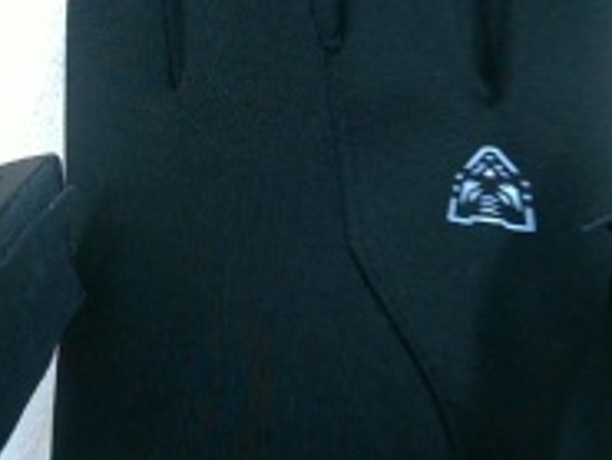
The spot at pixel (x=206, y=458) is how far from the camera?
approx. 10.6 centimetres
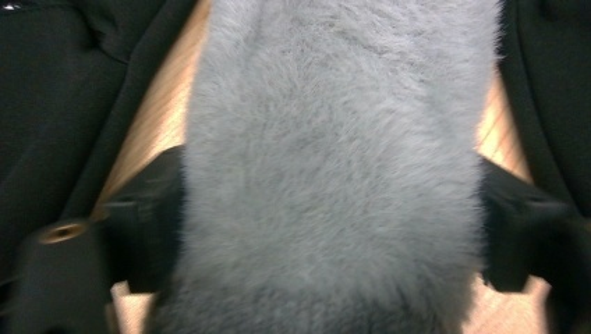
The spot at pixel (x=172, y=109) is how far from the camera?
approx. 11.4 centimetres
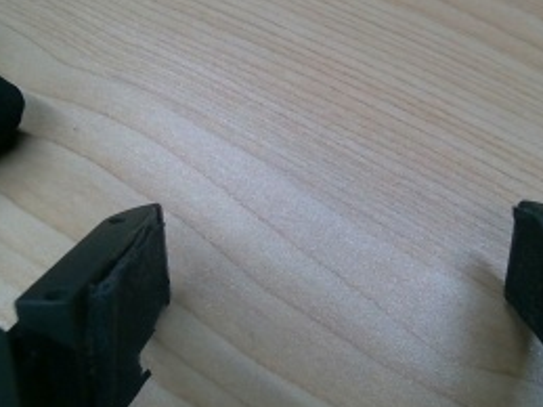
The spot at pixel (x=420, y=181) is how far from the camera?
approx. 11.5 centimetres
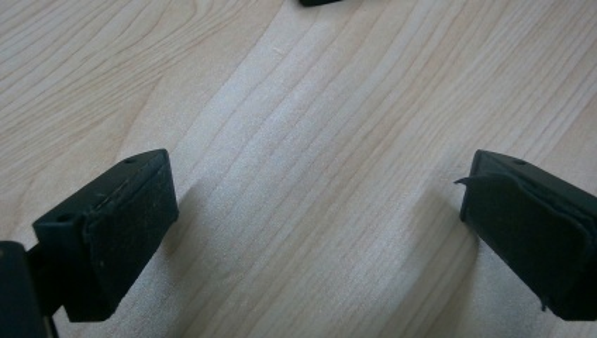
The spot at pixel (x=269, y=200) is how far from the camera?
approx. 9.8 centimetres
